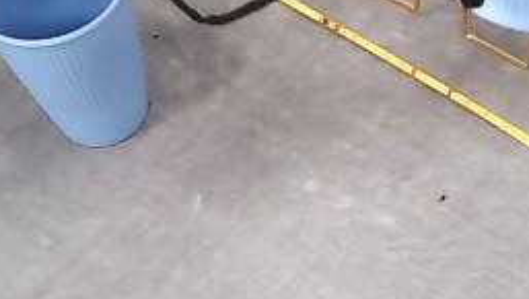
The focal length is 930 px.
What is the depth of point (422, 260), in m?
0.495
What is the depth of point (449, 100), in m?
0.545
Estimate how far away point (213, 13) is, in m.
0.595
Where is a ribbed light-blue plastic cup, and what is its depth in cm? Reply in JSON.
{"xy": [62, 60], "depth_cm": 46.7}
